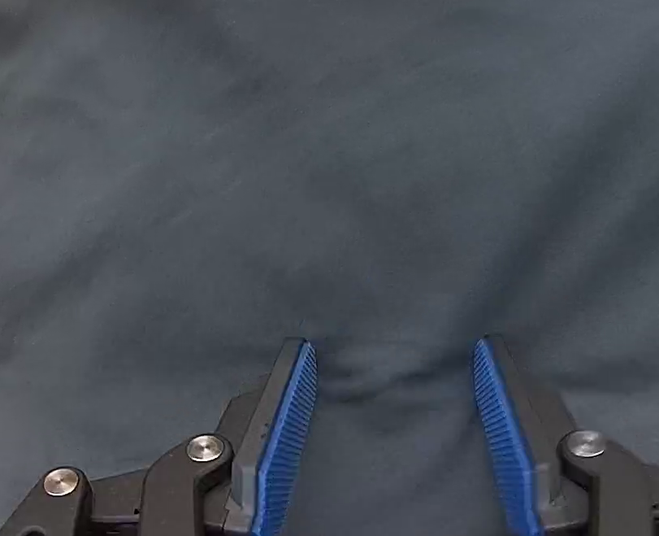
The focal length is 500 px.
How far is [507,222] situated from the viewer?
0.11 metres

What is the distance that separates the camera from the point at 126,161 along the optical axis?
0.13 m

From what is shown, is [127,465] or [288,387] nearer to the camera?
[288,387]

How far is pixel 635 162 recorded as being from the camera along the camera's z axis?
4.28 inches

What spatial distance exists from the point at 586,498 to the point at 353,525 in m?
0.07

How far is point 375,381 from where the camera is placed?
11.7cm

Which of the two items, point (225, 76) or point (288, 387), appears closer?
point (288, 387)

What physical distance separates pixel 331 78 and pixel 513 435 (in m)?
0.09

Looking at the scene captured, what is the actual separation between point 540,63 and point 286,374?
3.88 inches

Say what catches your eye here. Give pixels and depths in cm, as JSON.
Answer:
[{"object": "trousers", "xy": [403, 60], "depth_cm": 11.9}]

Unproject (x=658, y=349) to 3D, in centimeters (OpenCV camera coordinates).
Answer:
(8.3, 2.3, 10.7)

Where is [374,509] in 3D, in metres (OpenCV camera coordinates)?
(0.009, 0.060, 0.114)

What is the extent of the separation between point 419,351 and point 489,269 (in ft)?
0.08

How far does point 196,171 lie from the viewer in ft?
0.41

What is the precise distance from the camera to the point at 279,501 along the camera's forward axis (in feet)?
0.26

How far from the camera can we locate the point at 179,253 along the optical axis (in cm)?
12.3

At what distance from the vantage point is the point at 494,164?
11.2 cm
